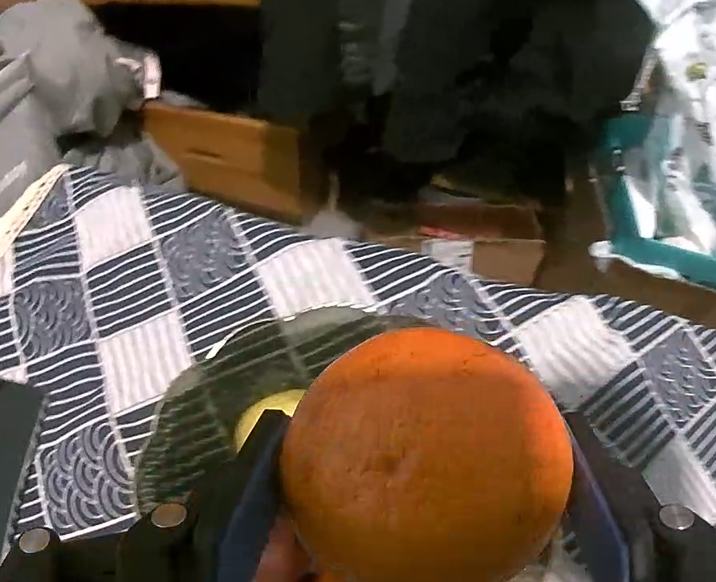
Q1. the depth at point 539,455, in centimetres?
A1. 8.4 cm

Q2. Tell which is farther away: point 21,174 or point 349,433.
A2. Point 21,174

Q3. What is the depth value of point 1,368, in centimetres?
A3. 32.6 cm

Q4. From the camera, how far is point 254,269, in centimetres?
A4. 38.7 cm

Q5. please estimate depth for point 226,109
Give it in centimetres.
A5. 82.8 cm

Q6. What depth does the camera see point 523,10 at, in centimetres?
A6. 45.2 cm

